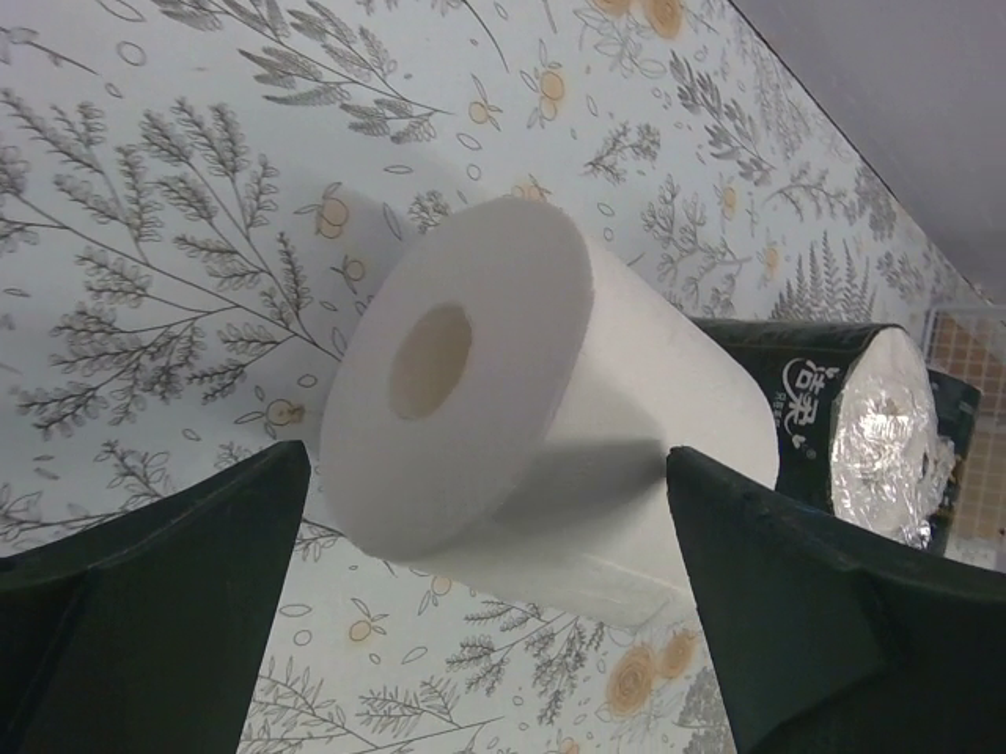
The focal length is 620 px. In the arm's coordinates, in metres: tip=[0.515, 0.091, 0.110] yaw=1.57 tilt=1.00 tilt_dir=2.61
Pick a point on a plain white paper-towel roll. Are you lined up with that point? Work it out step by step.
Plain white paper-towel roll: pixel (519, 385)
Spot straight below the gripper: (485, 457)
Error right in the picture ≈ -0.003 m
Error up in the picture ≈ 0.018 m
Picture right, in the arm's axes = (cos(yaw), sin(yaw)) = (cos(1.57), sin(1.57)) = (0.001, 1.000)
Picture up, in the arm's axes = (-sin(yaw), cos(yaw)) = (-1.000, 0.001)
Move = error right · picture right + error up · picture up = -0.003 · (0.001, 1.000) + 0.018 · (-1.000, 0.001) = (-0.018, -0.003) m
Goal = tip + move = (0.515, 0.091) + (-0.018, -0.003) = (0.497, 0.088) m
Distance to move = √((-0.018)² + (-0.003)²) = 0.018 m
Lined up (within 0.02 m)? 0.018 < 0.02, so yes
